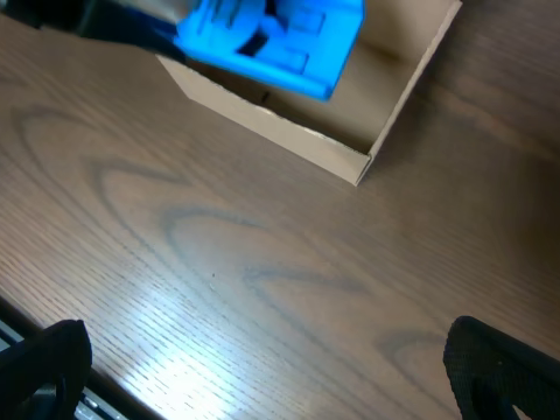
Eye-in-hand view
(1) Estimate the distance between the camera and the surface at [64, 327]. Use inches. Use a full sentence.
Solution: Along the camera's viewing axis, the surface at [64, 327] is 3.3 inches out.
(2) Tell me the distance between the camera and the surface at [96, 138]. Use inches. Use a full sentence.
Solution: The range from the camera to the surface at [96, 138] is 15.2 inches.
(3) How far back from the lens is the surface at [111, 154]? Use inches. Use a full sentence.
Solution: The distance between the lens and the surface at [111, 154] is 15.1 inches.
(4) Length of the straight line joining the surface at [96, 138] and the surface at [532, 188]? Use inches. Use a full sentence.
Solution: The segment joining the surface at [96, 138] and the surface at [532, 188] has a length of 16.7 inches.
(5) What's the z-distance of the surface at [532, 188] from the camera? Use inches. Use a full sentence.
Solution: The surface at [532, 188] appears at a camera distance of 13.6 inches.
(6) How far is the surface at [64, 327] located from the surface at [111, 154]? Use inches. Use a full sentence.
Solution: The Euclidean distance from the surface at [64, 327] to the surface at [111, 154] measures 13.1 inches.
